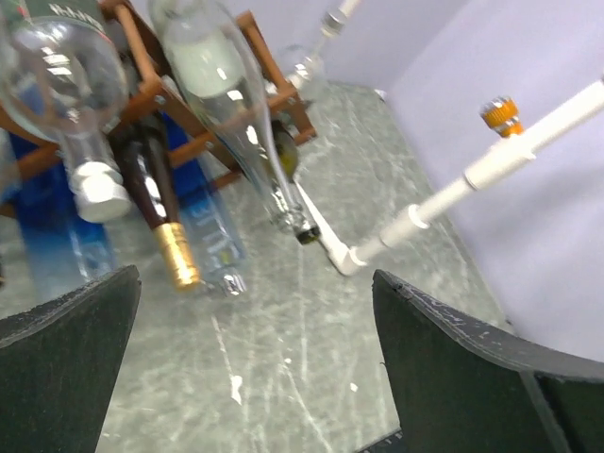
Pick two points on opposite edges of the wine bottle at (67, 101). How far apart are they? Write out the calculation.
Real size ≈ 8.4 cm
Edges: (14, 120), (125, 81)
Apparent size = √((125 − 14)² + (120 − 81)²) = 118 px
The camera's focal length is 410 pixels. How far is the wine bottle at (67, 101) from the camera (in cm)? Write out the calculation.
Depth = focal length × real size / apparent size = 410 × 8.4 / 118 = 29.2 cm
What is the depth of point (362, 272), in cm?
68.6
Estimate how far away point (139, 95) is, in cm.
35.4
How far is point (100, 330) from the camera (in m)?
0.116
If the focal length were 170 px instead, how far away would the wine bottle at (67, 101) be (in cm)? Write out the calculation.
Depth = focal length × real size / apparent size = 170 × 8.4 / 118 = 12.1 cm
